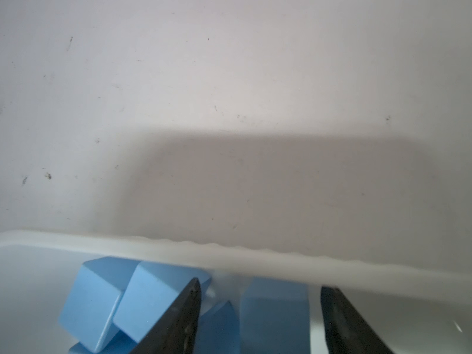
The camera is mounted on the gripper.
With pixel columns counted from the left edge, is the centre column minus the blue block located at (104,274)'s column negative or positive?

Positive

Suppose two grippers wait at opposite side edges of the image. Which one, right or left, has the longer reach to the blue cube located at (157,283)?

Right

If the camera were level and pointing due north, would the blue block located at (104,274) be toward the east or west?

West

